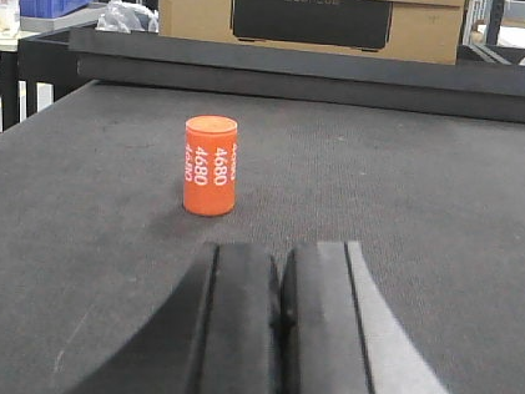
Based on the photo, the length of the orange cylinder at (211,163) is estimated at 3 inches.
